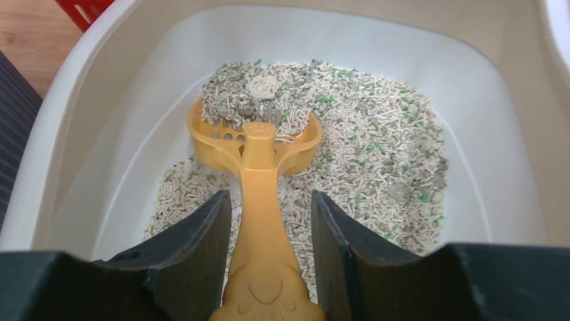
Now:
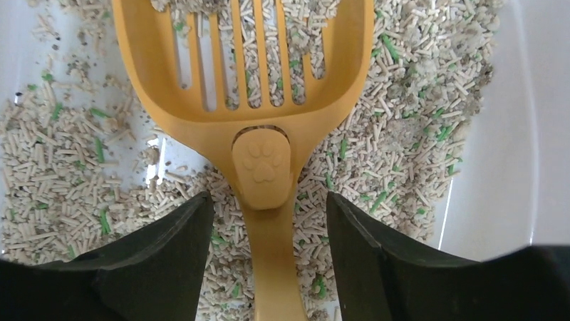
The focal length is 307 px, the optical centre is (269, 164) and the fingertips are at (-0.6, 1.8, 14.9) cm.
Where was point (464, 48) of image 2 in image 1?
[423, 147]
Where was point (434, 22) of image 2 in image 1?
[402, 134]
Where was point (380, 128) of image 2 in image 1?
[380, 189]
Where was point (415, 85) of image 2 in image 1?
[397, 164]
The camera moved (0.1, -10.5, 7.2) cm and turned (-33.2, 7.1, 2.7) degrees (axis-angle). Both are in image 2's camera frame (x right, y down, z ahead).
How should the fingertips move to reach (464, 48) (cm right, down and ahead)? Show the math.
In image 1: (423, 147)
Lens distortion: small
With the camera's turn undone = (423, 147) rotated by (33.2, -7.1, -2.7) degrees = (401, -63)
Shift in y = -63 - 48 = -111 px
Pixels from centre = -63 - 164 = -227 px
Depth = (focal length * move down - pixels from centre * move ahead) / shift = (307 * (-10.5) - (-227) * 7.2) / (-111) = (-3223.5 - (-1634.4)) / (-111) = -1589.1 / (-111) = 14.3 cm
Right of the camera ≈ 9.2 cm
Down from the camera ≈ -5.5 cm
From the fingertips = (right, down, depth) - fingertips = (9.2, -5.5, 14.3) - (-0.6, 1.8, 14.9) = (9.8, -7.3, -0.6) cm
Between the fingers? no
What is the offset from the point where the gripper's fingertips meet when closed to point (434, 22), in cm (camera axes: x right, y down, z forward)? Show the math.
In image 1: (402, 134)
Lens distortion: small
With the camera's turn undone = (402, 134) rotated by (33.2, -7.1, -2.7) degrees = (381, -83)
Shift in y = -83 - 22 = -105 px
Pixels from centre = -83 - 164 = -247 px
Depth = (focal length * move down - pixels from centre * move ahead) / shift = (307 * (-10.5) - (-247) * 7.2) / (-105) = (-3223.5 - (-1778.4)) / (-105) = -1445.1 / (-105) = 13.8 cm
Right of the camera = (x - centre x) * depth / focal length = (434 - 269) * 13.8 / 307 = 7.4 cm
Down from the camera = (y - centre y) * depth / focal length = (22 - 164) * 13.8 / 307 = -6.4 cm
From the fingertips = (right, down, depth) - fingertips = (7.4, -6.4, 13.8) - (-0.6, 1.8, 14.9) = (8.0, -8.2, -1.1) cm
Between the fingers? no
